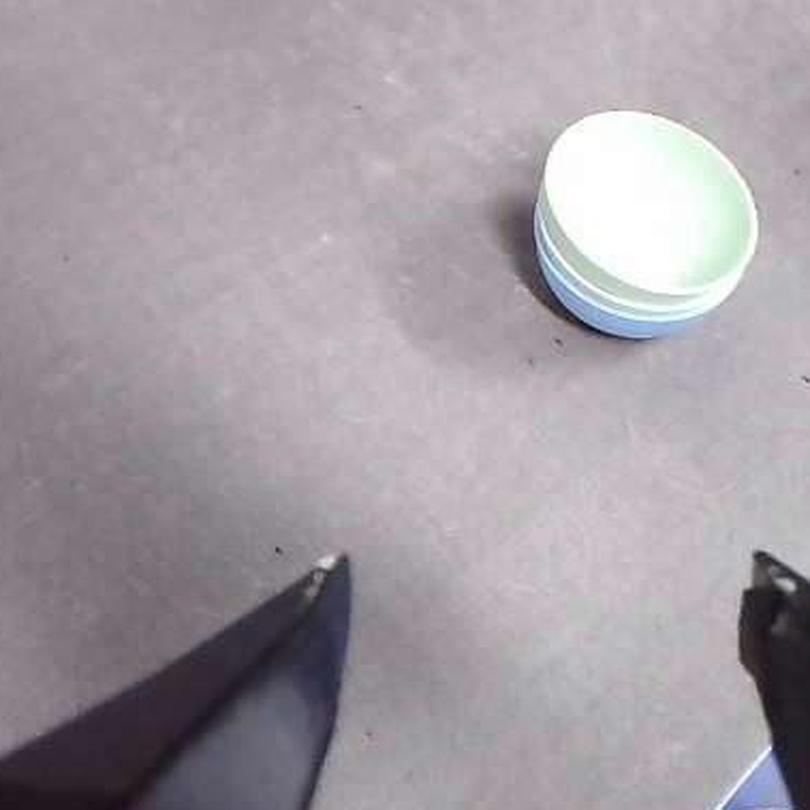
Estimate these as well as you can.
Is the pale green bowl at (x=648, y=210) more than 66 millimetres wide, edge to edge? True or false?
true
Judging from the image, how far is the pale green bowl at (x=648, y=210) from the blue bowl at (x=597, y=315)?
~103 millimetres
what is distance of the pale green bowl at (x=648, y=210) to the camera
~668 millimetres
